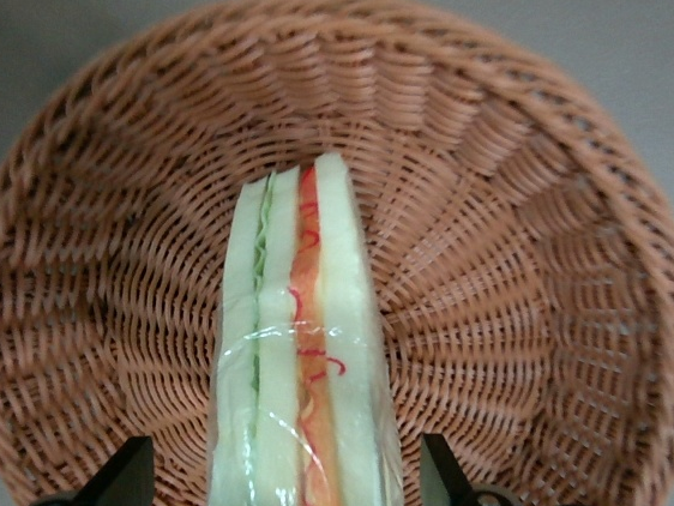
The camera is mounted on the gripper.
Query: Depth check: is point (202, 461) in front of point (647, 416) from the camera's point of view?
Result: no
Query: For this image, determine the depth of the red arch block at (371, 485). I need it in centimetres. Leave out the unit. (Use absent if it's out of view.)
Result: absent
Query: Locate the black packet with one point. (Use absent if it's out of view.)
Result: absent
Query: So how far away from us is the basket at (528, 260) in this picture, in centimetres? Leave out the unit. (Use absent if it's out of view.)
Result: 21.1
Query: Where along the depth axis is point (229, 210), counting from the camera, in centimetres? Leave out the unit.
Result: 22.3
